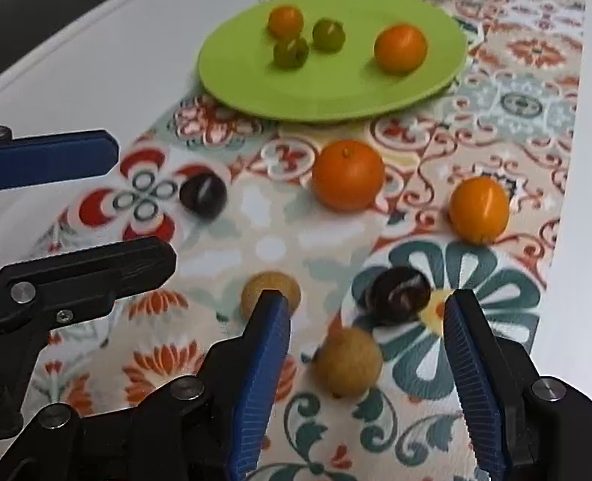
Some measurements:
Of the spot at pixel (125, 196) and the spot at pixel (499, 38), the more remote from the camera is the spot at pixel (499, 38).
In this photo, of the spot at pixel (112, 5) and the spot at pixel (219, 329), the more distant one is the spot at pixel (112, 5).
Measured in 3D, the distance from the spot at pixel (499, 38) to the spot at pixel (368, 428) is 350 mm.
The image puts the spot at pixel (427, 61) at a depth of 319 mm.
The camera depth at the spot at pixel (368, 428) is 183 mm.
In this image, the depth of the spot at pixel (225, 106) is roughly 337 mm.
